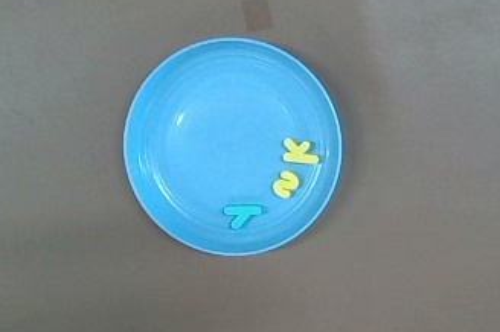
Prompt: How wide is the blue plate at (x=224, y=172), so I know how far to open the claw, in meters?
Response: 0.197

